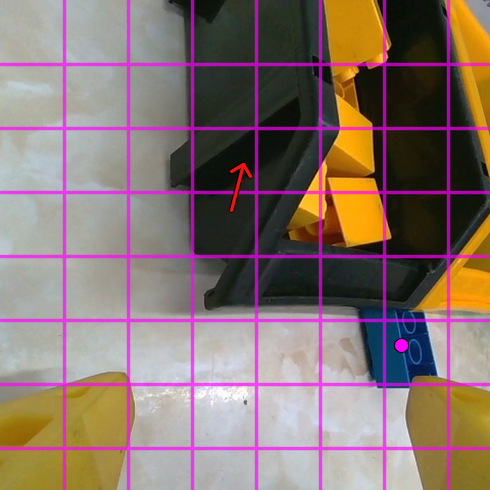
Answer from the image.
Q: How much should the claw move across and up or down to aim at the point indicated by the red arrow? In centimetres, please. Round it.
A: 1 centimeter to the left, then 4 centimeters up.
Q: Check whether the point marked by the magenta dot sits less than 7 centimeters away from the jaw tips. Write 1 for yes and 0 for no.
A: 0
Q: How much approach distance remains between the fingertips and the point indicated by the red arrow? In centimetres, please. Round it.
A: Approx. 6 centimeters.
